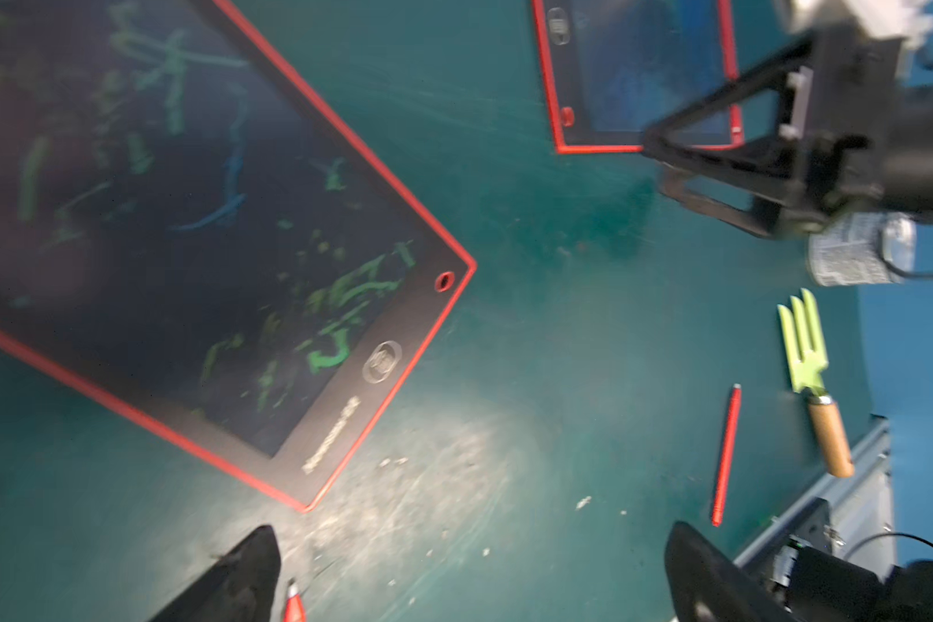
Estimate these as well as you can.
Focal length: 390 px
the slim red stylus seen at x=735, y=397 left-right relation to gripper = right
the slim red stylus seen at x=735, y=397 distance from lens (centimeters) = 34.5
